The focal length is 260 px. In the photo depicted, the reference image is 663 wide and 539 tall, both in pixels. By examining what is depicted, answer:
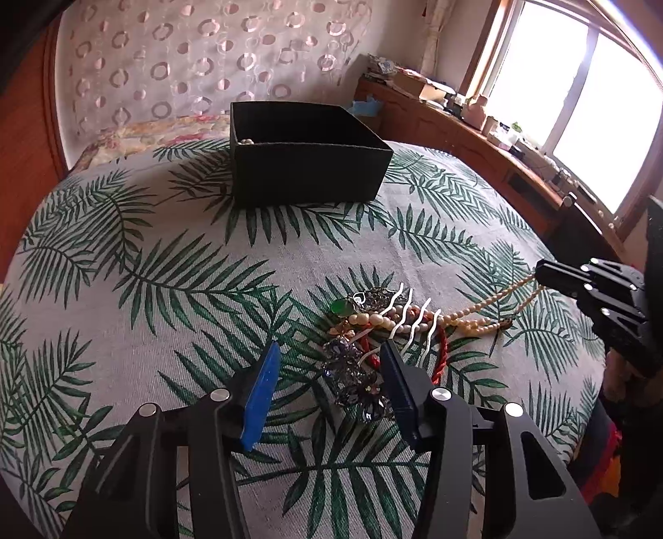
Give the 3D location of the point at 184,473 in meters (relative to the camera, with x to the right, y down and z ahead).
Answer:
(-0.068, 0.088, 0.078)

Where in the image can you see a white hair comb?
[418, 320]

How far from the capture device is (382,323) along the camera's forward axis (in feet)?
0.474

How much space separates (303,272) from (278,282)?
0.019 m

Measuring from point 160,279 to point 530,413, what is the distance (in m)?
0.280

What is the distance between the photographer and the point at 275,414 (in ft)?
0.357

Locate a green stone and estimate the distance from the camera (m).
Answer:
[341, 308], 0.146 m

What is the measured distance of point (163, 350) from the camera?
112mm

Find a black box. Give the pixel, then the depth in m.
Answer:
(307, 162), 0.172 m

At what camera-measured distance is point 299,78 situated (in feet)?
4.945

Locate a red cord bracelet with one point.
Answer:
(441, 357)

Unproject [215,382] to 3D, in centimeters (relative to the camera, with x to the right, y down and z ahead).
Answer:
(-5.8, 5.0, 11.0)

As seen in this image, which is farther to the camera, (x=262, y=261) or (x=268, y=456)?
(x=262, y=261)

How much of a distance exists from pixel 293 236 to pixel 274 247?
1.7 cm

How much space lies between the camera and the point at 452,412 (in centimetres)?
6.4

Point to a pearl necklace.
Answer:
(477, 308)

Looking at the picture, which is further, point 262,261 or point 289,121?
point 289,121

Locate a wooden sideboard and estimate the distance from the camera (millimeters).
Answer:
[477, 141], 1064 millimeters

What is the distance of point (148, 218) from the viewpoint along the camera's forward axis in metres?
0.162

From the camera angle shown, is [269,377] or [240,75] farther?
[240,75]

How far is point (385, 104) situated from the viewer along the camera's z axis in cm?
154.5

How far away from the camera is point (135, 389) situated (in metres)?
0.094

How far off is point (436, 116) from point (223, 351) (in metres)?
1.691
